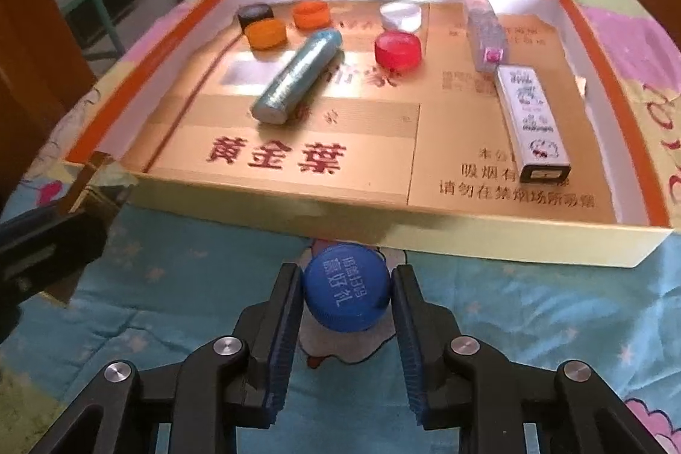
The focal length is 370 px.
> Is the 2 inches opening of the gripper too small for the red cap at [398, 52]? Return a boolean.
false
> Against the red cap at [398, 52], is the blue cap at [348, 278] down or up in the picture?
down
> Looking at the red cap at [398, 52], would the blue cap at [348, 278] have to come closer to the camera or go farther from it to end up there?
farther
